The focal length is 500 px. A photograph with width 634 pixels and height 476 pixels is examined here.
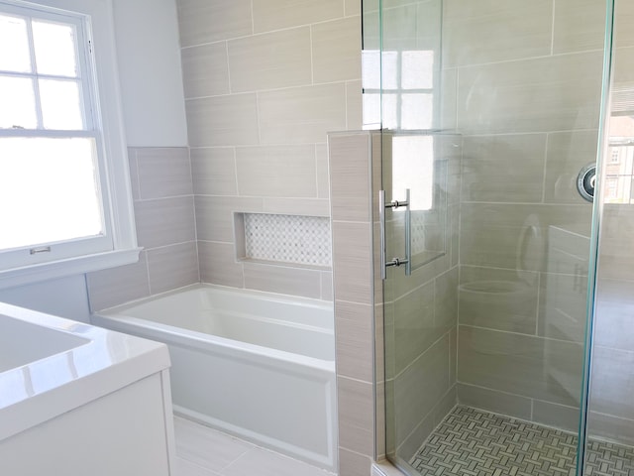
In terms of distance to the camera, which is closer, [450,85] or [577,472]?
[577,472]

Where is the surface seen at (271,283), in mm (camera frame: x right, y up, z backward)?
(-281, -281, -3117)

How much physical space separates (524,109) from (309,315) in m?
1.56

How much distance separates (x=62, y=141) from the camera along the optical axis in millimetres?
2686

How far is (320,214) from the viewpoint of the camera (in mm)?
2834

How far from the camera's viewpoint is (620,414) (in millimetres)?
2102

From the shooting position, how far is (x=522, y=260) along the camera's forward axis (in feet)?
7.06

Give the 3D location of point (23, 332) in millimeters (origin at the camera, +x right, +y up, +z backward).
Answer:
(-812, -261, -1381)

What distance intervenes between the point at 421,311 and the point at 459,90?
0.97 metres

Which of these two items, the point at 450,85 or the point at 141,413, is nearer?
the point at 141,413

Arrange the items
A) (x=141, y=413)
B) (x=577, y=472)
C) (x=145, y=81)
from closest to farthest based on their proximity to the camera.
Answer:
(x=141, y=413) < (x=577, y=472) < (x=145, y=81)

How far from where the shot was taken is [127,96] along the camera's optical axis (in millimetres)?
2926

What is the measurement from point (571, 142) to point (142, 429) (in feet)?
6.00

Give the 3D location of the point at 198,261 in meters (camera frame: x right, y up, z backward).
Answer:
(-0.82, -0.16, -3.44)

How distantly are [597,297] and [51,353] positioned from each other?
2051mm

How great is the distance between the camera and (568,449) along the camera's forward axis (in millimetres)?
1801

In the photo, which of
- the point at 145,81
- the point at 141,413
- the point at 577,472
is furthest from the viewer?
the point at 145,81

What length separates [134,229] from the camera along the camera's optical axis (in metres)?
3.00

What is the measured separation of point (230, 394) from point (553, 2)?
220 centimetres

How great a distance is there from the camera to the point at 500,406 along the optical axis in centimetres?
224

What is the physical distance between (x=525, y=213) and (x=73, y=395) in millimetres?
1830

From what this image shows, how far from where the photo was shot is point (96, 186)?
112 inches
